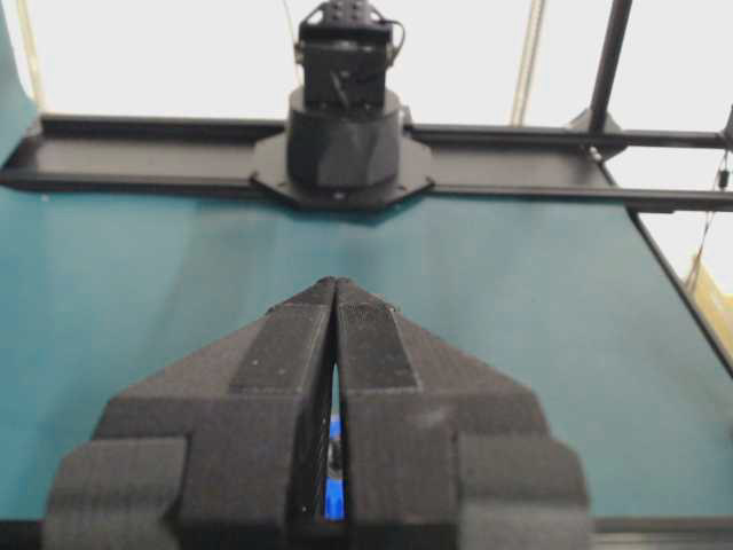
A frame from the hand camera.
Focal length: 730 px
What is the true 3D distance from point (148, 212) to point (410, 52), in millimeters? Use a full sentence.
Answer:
The actual distance between point (148, 212) and point (410, 52) is close to 933 mm.
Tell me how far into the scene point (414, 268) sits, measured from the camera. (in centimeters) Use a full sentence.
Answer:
Along the camera's viewing axis, point (414, 268) is 68.3 cm out.
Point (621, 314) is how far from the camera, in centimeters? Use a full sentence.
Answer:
Seen from the camera, point (621, 314) lies at a depth of 62.8 cm.
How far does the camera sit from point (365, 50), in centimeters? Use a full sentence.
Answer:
Looking through the camera, point (365, 50) is about 69.9 cm away.
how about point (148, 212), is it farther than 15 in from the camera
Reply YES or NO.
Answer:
YES
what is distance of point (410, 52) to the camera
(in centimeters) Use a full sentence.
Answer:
The z-distance from the camera to point (410, 52) is 154.7 cm.
